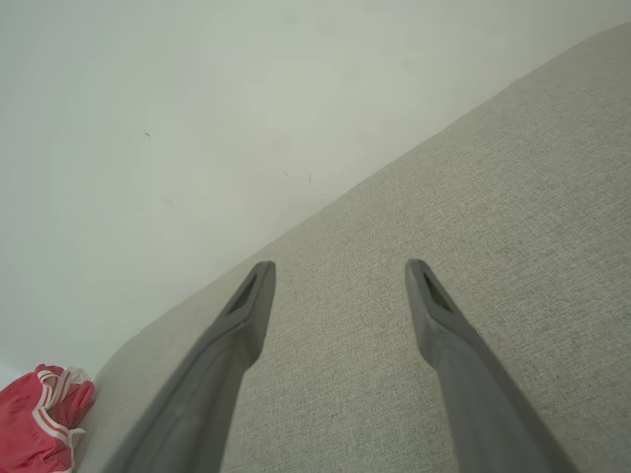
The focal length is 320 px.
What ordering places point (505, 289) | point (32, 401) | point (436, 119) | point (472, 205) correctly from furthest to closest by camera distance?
1. point (436, 119)
2. point (32, 401)
3. point (472, 205)
4. point (505, 289)

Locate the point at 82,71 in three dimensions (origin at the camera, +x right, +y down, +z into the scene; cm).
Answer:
(-39.8, -28.3, 60.3)

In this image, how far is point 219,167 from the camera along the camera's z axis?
0.675 metres

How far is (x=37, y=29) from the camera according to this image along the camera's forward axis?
0.571m

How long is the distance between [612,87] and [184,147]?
2.135 ft

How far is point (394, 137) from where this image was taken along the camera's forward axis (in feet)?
2.035

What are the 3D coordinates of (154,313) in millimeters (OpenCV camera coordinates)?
(-419, 203, 874)

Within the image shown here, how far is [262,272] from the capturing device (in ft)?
0.345

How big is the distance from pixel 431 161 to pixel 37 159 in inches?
29.70

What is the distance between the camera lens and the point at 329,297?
0.977 ft

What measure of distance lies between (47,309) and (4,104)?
520 millimetres

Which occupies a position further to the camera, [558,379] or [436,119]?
[436,119]

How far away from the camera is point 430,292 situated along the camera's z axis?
0.296 ft

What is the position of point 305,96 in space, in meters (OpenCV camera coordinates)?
(-0.016, -0.250, 0.600)

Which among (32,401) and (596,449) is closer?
(596,449)

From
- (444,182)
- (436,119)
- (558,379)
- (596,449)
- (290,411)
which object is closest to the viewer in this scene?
(596,449)

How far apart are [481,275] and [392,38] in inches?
19.35

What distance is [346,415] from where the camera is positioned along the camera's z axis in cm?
20.3

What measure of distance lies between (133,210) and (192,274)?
18.8 cm

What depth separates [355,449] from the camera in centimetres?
18.4

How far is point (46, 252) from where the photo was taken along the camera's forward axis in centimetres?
79.9

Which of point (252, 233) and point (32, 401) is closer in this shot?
point (32, 401)

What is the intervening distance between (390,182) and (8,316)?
1.090 m
